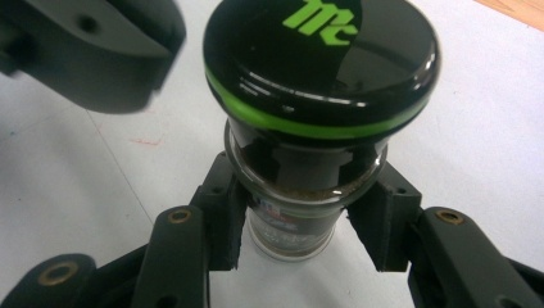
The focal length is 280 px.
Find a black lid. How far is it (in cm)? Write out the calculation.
Position in the image: (322, 66)
Opposite edges: (207, 69), (438, 69)
Apparent size = 438 - 207 = 231 px
Physical size ≈ 3.5 cm
Distance from the camera = focal length * physical size / apparent size = 280 * 3.5 / 231 = 4.2 cm
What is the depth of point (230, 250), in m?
0.071
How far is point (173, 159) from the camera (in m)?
0.159
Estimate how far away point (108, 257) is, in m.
0.132
